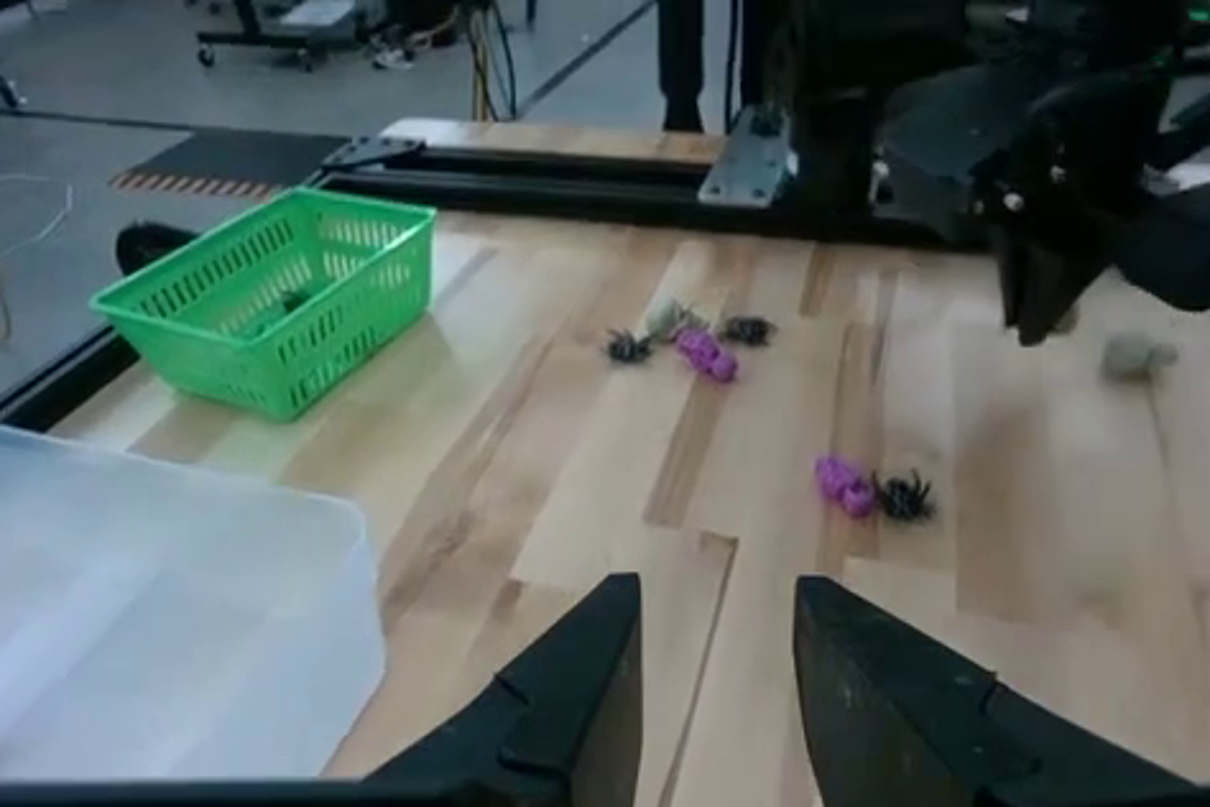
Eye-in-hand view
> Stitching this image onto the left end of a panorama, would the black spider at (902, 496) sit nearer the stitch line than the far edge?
Yes.
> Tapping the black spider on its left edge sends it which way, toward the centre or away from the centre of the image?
Away from the centre.
